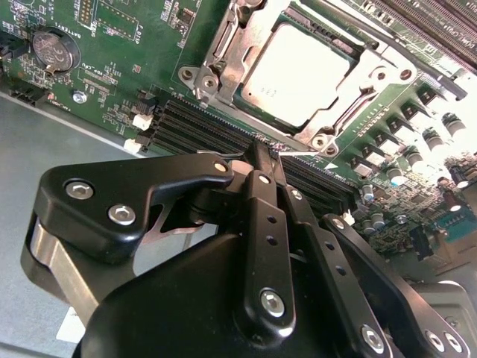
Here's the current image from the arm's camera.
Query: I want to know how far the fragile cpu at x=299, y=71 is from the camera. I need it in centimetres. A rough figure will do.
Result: ~14 centimetres
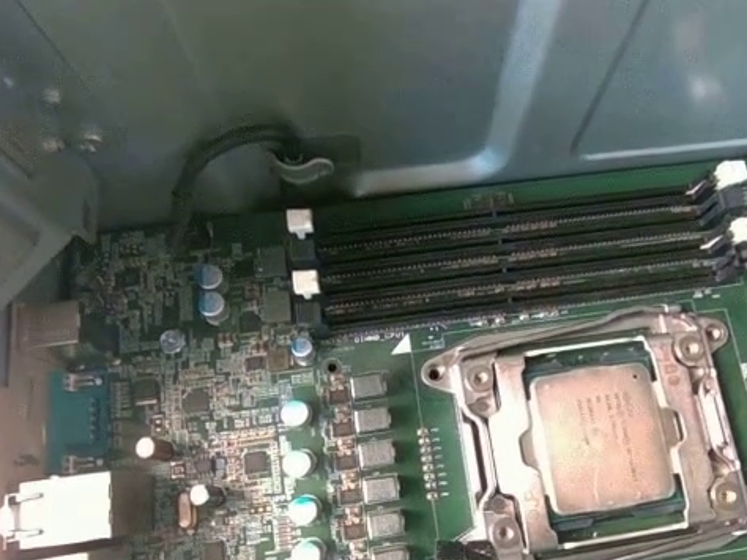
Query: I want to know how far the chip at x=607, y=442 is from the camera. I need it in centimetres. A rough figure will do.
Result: ~19 centimetres
